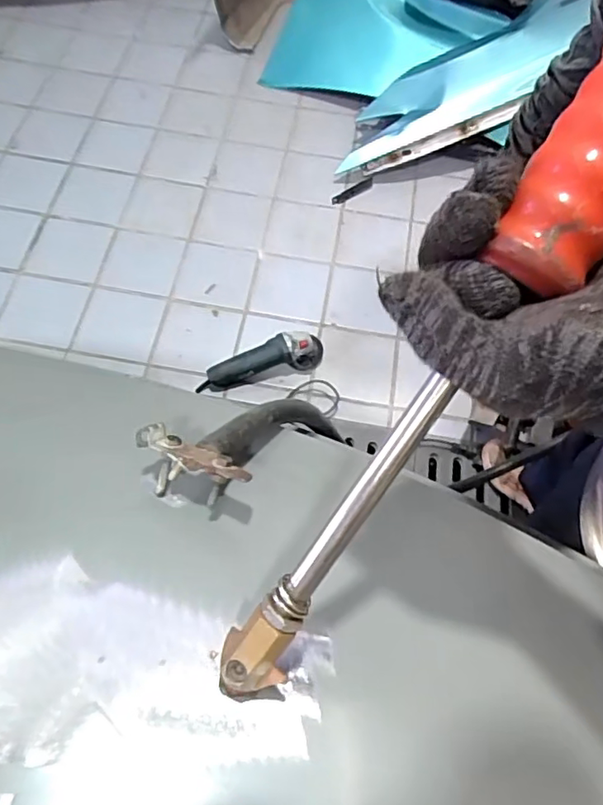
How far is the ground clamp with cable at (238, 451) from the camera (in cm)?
42.7
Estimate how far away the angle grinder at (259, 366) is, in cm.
144.0
